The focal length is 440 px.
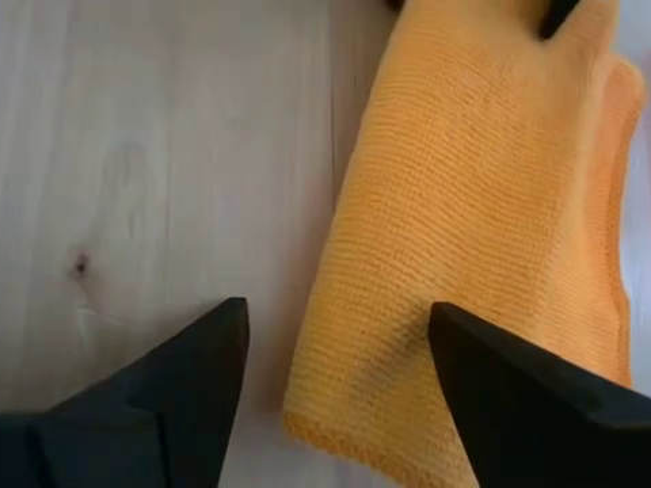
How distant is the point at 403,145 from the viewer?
0.120 m

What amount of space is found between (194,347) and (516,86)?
0.419ft

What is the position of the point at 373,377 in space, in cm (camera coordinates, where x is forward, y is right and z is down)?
(10.6, 1.1, 3.2)

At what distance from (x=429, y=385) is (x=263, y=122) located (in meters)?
0.077

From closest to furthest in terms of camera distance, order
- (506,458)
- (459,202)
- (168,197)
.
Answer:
(506,458) → (168,197) → (459,202)

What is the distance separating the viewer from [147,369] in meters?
0.066

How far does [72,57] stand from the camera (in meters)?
0.089

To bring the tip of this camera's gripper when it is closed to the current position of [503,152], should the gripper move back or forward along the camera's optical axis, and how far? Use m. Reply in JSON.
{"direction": "forward", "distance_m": 0.027}

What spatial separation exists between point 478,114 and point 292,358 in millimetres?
89

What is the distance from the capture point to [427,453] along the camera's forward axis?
107mm

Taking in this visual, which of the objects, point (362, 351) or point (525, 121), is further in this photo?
point (525, 121)

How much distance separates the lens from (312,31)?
119 millimetres

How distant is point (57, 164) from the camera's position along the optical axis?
0.086 m

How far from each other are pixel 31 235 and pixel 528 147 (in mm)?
138

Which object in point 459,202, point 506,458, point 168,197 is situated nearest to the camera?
point 506,458

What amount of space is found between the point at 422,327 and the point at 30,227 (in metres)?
0.091

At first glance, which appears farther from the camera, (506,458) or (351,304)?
(351,304)

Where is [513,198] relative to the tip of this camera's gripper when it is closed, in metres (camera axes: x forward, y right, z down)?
(0.025, 0.051, -0.033)

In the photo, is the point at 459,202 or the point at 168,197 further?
the point at 459,202

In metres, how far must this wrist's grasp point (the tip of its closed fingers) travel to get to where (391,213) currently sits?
0.030

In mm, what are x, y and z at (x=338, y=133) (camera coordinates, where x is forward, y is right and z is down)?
(123, 3, -31)

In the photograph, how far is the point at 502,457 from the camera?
0.075 metres

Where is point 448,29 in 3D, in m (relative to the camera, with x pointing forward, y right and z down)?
(0.132, 0.036, -0.064)

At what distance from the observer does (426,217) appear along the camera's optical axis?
0.118 meters

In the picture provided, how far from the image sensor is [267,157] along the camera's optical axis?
11.0 centimetres

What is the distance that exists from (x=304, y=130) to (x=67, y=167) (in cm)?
5.7

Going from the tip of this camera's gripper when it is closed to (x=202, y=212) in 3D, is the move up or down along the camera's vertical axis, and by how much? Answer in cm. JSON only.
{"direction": "up", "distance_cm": 2.6}
